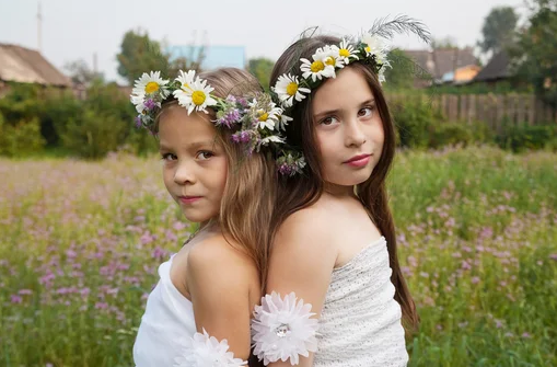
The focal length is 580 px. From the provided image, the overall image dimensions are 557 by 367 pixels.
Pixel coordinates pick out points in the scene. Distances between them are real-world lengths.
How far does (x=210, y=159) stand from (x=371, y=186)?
63 centimetres

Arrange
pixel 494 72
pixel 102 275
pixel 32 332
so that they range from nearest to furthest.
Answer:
1. pixel 32 332
2. pixel 102 275
3. pixel 494 72

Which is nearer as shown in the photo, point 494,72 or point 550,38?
point 550,38

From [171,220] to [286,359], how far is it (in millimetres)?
3797

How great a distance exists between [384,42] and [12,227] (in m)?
4.61

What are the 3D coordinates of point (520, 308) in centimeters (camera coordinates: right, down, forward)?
(133, 69, 322)

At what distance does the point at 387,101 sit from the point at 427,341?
1.65 metres

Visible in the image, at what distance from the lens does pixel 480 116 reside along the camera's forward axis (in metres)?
14.1

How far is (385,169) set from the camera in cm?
188

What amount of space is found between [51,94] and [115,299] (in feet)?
51.8

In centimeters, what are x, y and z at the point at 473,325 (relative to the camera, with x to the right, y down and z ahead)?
(103, 75, 310)

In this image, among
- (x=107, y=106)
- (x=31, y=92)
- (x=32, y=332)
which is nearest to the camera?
(x=32, y=332)

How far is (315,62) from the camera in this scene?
1.58 meters

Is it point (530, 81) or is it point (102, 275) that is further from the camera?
point (530, 81)

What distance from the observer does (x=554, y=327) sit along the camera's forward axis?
3.05 meters

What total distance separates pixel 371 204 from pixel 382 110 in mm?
381

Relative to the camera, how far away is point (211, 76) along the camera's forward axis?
1663 mm

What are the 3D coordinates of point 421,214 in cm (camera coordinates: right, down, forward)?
(131, 28, 532)

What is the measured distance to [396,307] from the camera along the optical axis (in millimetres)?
1769

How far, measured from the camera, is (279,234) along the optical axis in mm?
1530

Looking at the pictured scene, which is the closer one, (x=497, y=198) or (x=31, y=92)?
(x=497, y=198)

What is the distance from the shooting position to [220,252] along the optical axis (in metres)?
1.45

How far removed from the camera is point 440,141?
12.5m
